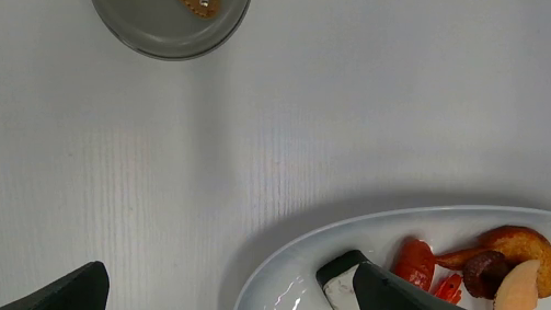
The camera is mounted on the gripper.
If this photo were mirrored by mistake, on which side of the red sausage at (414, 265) would the round grey lid appear, left or right?
a: right
b: left
Answer:
a
When a scanner sweeps this picture from top to bottom, does it reach the round grey lid later than the red sausage?
a: no
b: yes
Answer:
a
If I flick the round grey lid sideways toward whichever left-or-right border of the image is farthest, does it go right or left?
a: right
b: left
Answer:
a
If pixel rows were numbered from the bottom of the photo upward, which of the red sausage or the round grey lid would sit on a higher-numbered row?
a: the red sausage
b: the round grey lid
Answer:
b
To bring the red sausage within the gripper's grasp, should the gripper travel toward the camera image's left side?
a: yes
b: no
Answer:
b
